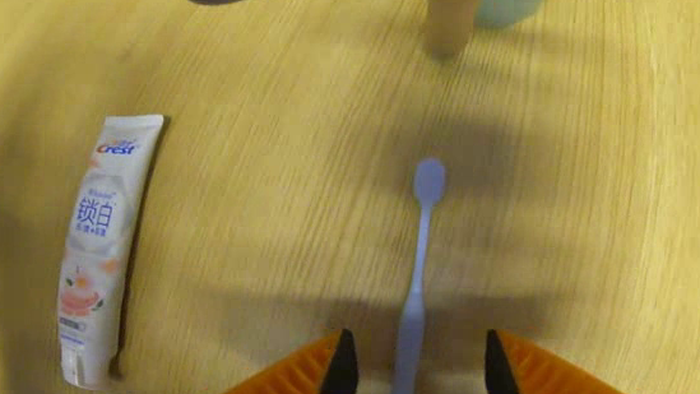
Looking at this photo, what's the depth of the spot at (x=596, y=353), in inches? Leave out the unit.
5.6

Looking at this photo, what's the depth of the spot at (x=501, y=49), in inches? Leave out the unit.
7.2

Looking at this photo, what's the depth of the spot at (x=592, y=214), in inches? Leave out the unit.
6.2

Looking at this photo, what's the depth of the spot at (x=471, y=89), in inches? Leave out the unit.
7.0

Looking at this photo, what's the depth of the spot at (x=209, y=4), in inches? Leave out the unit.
8.4

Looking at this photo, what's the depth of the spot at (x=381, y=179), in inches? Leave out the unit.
6.8

